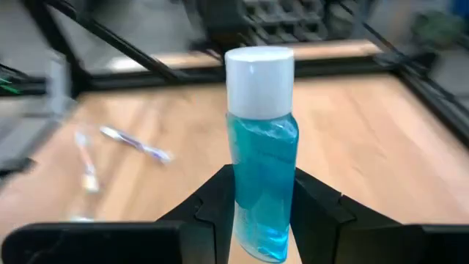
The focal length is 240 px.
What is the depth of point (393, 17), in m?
2.684
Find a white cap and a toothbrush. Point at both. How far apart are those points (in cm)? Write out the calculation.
White cap: pixel (259, 65), depth ~ 7.1 cm
Toothbrush: pixel (113, 133), depth ~ 44.6 cm
Gap across the image ~ 24.0 cm
Depth gap = 44.6 - 7.1 = 37.5 cm
Distance = sqrt(gap across the image**2 + depth gap**2) = sqrt(24.0**2 + 37.5**2) = 44.5 cm
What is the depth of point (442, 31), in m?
2.294
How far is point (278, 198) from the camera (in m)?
0.086
